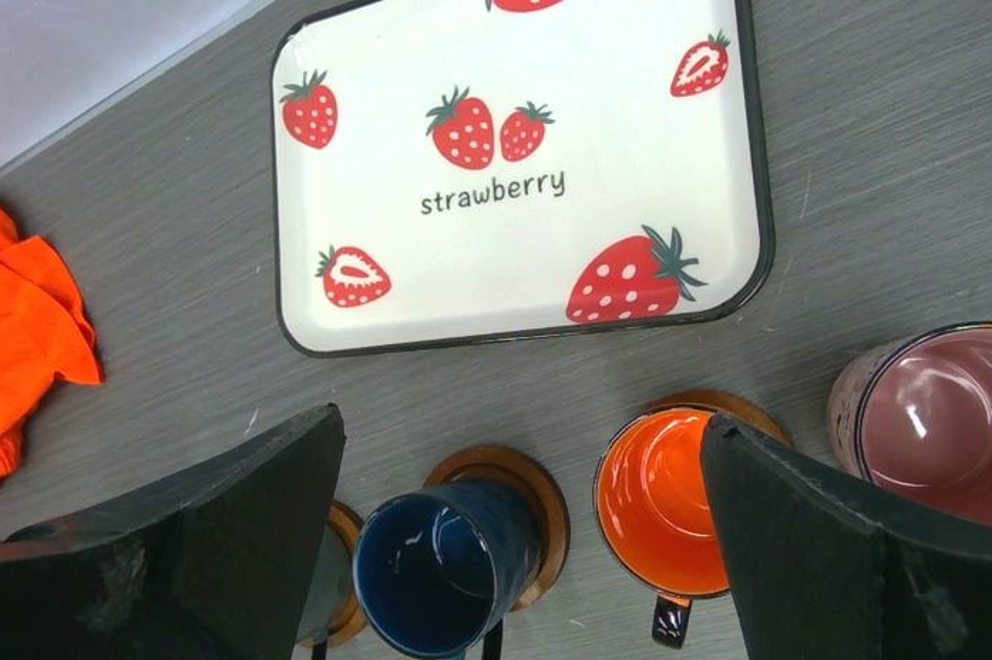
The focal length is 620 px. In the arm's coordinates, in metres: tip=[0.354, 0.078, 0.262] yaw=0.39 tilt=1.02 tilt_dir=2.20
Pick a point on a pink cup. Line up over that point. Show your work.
Pink cup: pixel (979, 423)
Where the gripper would land: (639, 417)
Offset right in the picture ≈ 0.161 m
Offset up in the picture ≈ -0.005 m
Picture right, in the arm's axes = (cos(yaw), sin(yaw)) = (cos(0.39), sin(0.39)) = (0.925, 0.380)
Picture up, in the arm's axes = (-sin(yaw), cos(yaw)) = (-0.380, 0.925)
Move = offset right · picture right + offset up · picture up = 0.161 · (0.925, 0.380) + (-0.005) · (-0.380, 0.925) = (0.151, 0.057) m
New position = tip + move = (0.354, 0.078) + (0.151, 0.057) = (0.505, 0.135) m
Length of the move = √(0.151² + 0.057²) = 0.161 m
Lined up before moving (within 0.02 m)? 0.161 ≥ 0.02, so no
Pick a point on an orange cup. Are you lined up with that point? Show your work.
Orange cup: pixel (649, 487)
Where the gripper would land: (639, 417)
Offset right in the picture ≈ -0.008 m
Offset up in the picture ≈ -0.040 m
Picture right, in the arm's axes = (cos(yaw), sin(yaw)) = (cos(0.39), sin(0.39)) = (0.925, 0.380)
Picture up, in the arm's axes = (-sin(yaw), cos(yaw)) = (-0.380, 0.925)
Move = offset right · picture right + offset up · picture up = -0.008 · (0.925, 0.380) + (-0.040) · (-0.380, 0.925) = (0.008, -0.040) m
New position = tip + move = (0.354, 0.078) + (0.008, -0.040) = (0.362, 0.038) m
Length of the move = √(0.008² + (-0.040)²) = 0.041 m
Lined up (within 0.02 m)? 0.041 ≥ 0.02, so no
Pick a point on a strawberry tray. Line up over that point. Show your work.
Strawberry tray: pixel (523, 177)
Where the gripper would land: (639, 417)
Offset right in the picture ≈ -0.092 m
Offset up in the picture ≈ 0.161 m
Picture right, in the arm's axes = (cos(yaw), sin(yaw)) = (cos(0.39), sin(0.39)) = (0.925, 0.380)
Picture up, in the arm's axes = (-sin(yaw), cos(yaw)) = (-0.380, 0.925)
Move = offset right · picture right + offset up · picture up = -0.092 · (0.925, 0.380) + 0.161 · (-0.380, 0.925) = (-0.146, 0.114) m
New position = tip + move = (0.354, 0.078) + (-0.146, 0.114) = (0.208, 0.192) m
Length of the move = √((-0.146)² + 0.114²) = 0.185 m
Lined up before moving (within 0.02 m)? 0.185 ≥ 0.02, so no
